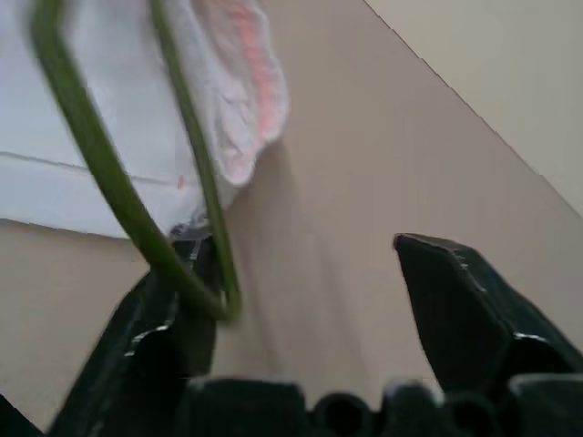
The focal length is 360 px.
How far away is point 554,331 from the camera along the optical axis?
0.061m

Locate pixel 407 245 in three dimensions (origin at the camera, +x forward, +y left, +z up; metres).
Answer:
(0.094, -0.031, -0.007)

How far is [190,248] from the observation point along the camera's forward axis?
0.246ft

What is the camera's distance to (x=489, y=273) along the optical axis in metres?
0.069

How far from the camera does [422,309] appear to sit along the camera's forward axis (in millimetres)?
84

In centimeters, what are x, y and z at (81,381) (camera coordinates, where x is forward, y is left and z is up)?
(5.7, 3.3, -2.7)

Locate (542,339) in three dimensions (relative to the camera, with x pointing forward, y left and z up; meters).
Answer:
(0.059, -0.043, -0.020)

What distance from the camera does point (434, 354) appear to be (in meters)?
0.078

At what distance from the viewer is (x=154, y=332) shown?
6.0cm

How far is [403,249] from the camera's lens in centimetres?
9.7

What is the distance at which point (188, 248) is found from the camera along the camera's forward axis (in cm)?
7.5

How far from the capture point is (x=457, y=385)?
0.230 feet
